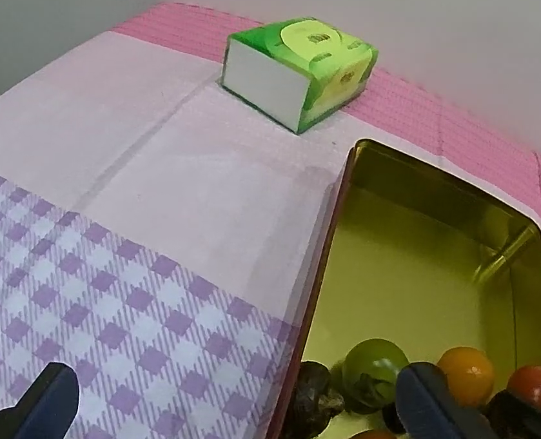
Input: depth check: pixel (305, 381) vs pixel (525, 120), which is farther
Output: pixel (525, 120)
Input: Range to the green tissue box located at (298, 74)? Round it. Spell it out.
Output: thirty-two centimetres
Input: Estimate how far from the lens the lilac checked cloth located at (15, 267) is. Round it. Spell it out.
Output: twenty-one centimetres
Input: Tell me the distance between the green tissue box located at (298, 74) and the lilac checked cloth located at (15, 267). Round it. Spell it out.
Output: twenty-six centimetres
